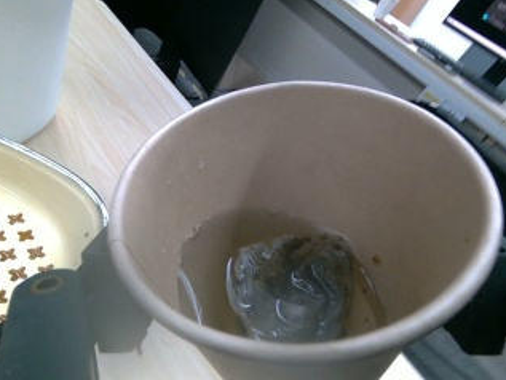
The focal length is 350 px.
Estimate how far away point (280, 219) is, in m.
0.127
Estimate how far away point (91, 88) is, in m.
0.436
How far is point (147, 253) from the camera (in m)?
0.077
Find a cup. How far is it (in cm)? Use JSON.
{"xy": [320, 152], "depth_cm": 10.7}
